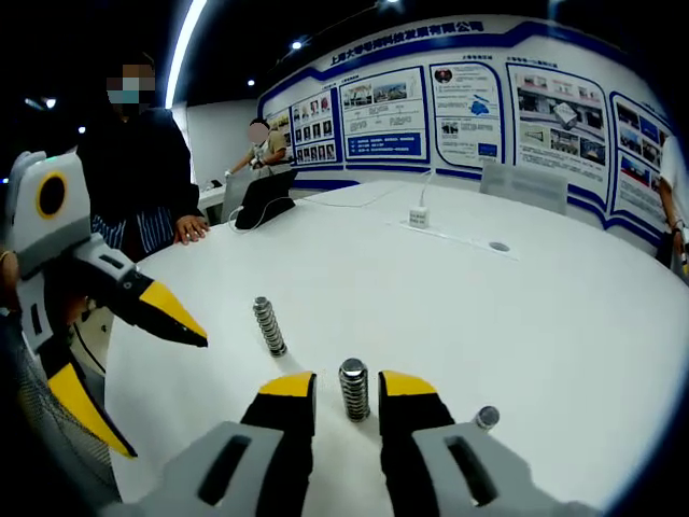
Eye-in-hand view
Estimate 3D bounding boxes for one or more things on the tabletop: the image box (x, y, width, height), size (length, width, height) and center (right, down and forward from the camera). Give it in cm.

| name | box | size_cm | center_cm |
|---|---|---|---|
| metal spring | [339, 358, 31, 64] | [1.4, 1.3, 5.9] | [0.7, 8.2, 11.6] |

